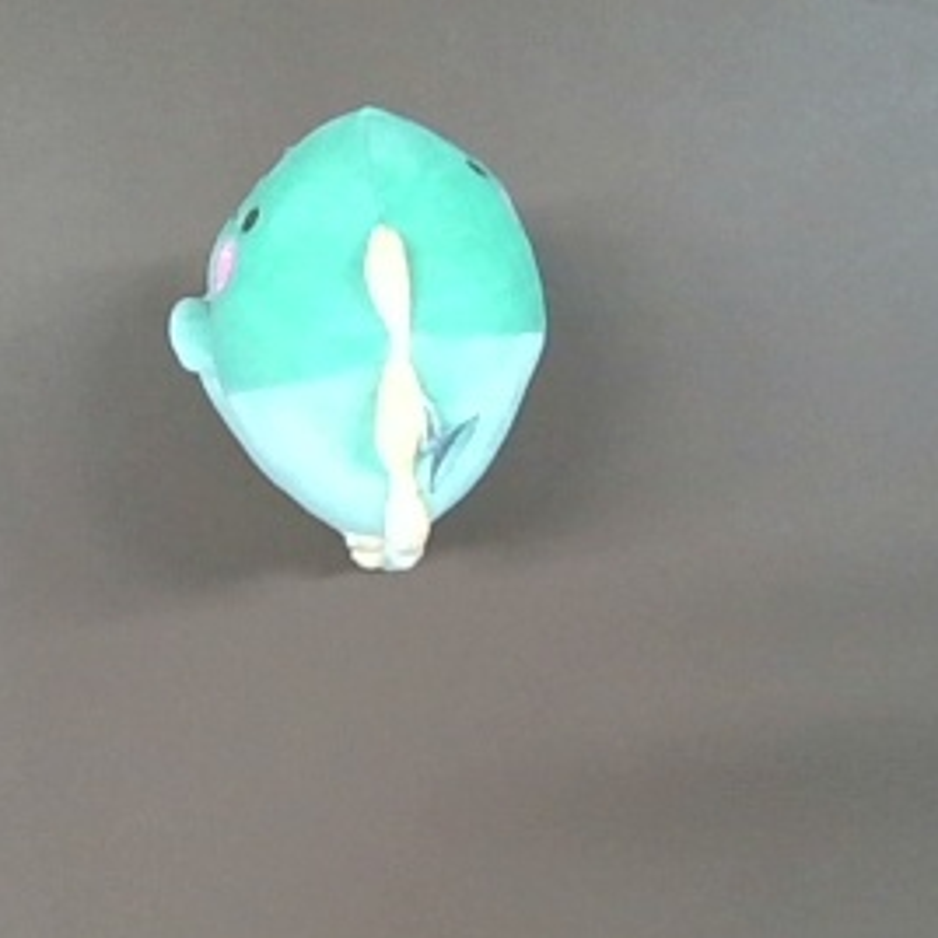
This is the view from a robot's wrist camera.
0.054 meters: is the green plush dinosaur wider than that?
Yes
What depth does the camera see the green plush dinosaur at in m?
0.383 meters or so.
